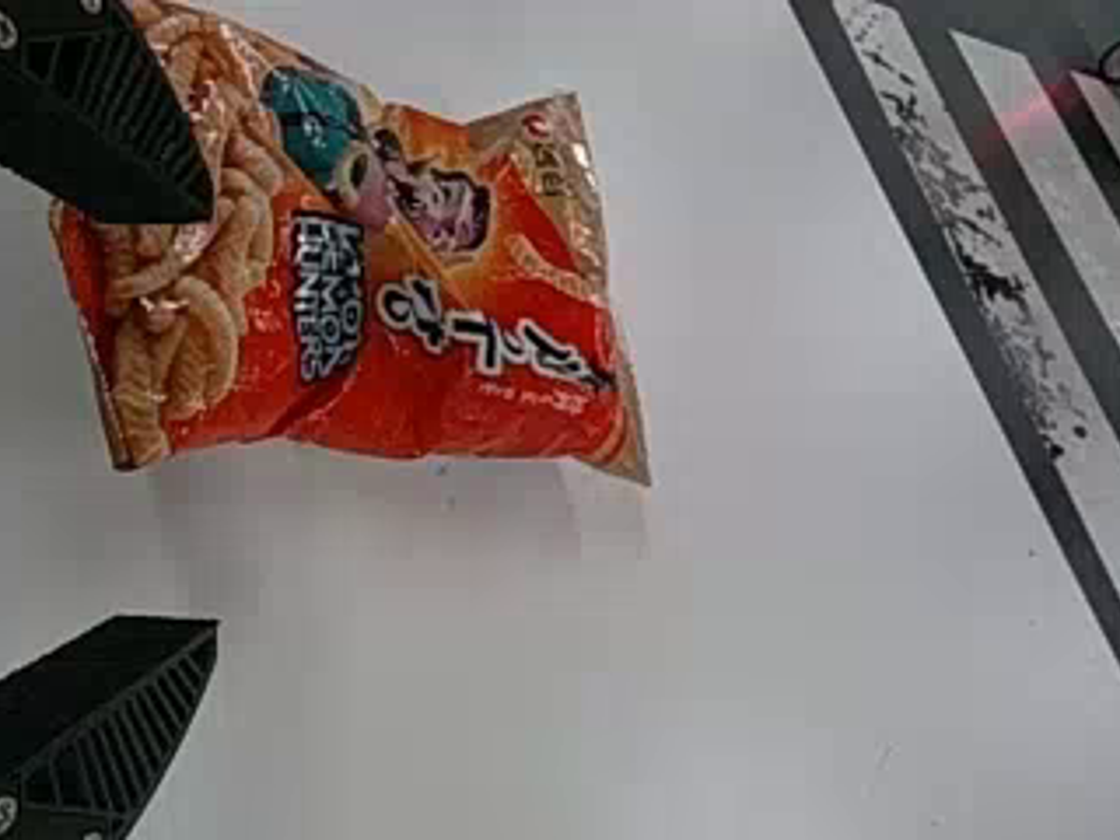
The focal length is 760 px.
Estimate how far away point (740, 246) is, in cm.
42.3
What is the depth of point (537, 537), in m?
0.291
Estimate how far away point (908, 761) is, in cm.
33.3
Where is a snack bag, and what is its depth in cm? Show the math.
Position in the image: (372, 320)
Edge pixels: (53, 232), (602, 247)
Span in the image = sqrt((602 - 53)^2 + (247 - 232)^2) = 549 px
Physical span ≈ 18.0 cm
Depth = focal length * physical span / span in the image = 760 * 18.0 / 549 = 24.9 cm
